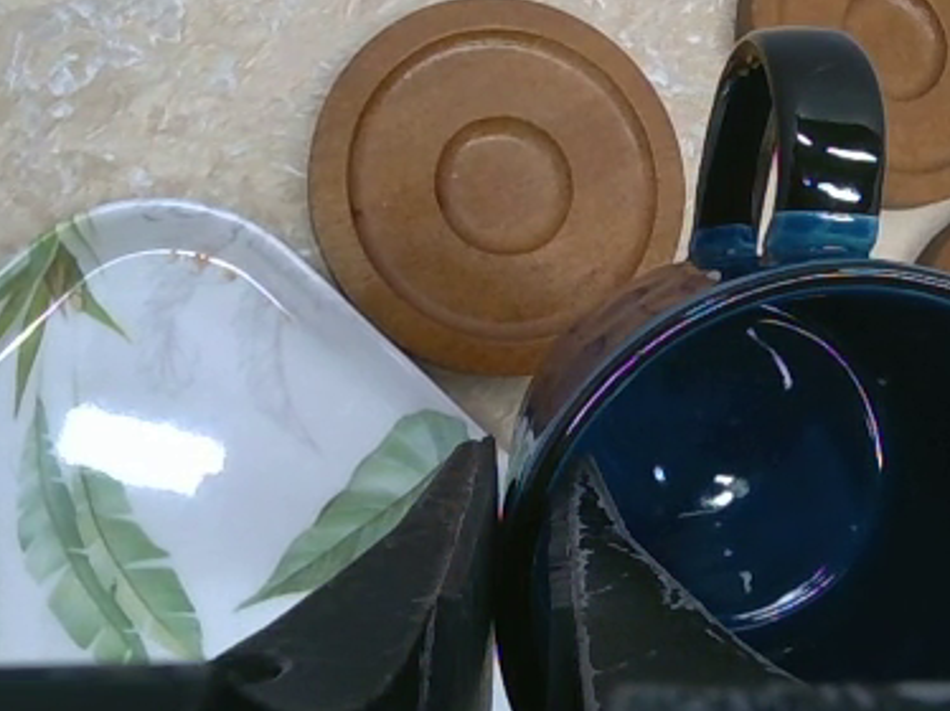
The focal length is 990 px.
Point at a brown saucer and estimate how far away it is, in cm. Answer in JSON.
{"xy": [494, 153], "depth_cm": 28.7}
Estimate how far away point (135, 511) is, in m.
0.254
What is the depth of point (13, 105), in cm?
25.7
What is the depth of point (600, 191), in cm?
29.4
